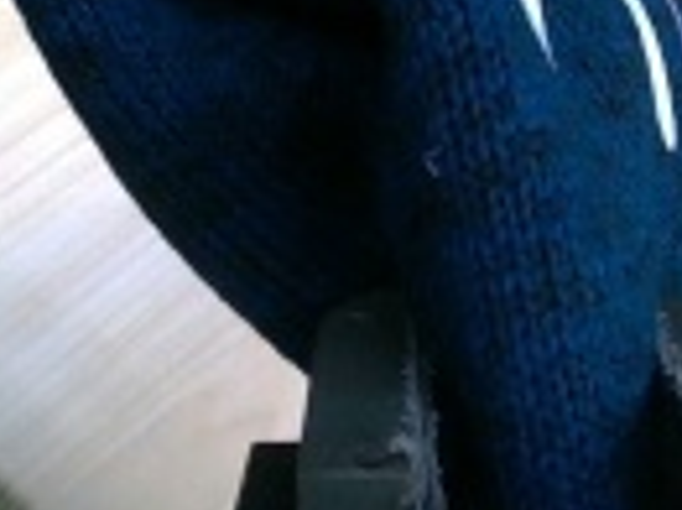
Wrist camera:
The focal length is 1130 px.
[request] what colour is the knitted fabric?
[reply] dark blue
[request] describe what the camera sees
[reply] A blurry close-up of dark blue knit material with some white marks at the top right, a dark gripper finger against it, and a pale wood-look surface on the left.
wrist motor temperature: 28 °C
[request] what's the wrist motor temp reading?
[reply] The wrist motor is at 28 °C.
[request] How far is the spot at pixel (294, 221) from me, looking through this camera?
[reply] 4.6 inches.
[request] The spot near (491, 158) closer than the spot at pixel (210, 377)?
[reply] Yes.
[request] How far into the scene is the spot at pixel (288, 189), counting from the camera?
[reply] 4.6 inches.
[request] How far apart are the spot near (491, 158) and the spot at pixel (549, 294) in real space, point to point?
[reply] 0.5 inches.
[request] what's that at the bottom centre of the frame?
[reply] It's a dark gripper finger with a frayed, worn-looking edge.
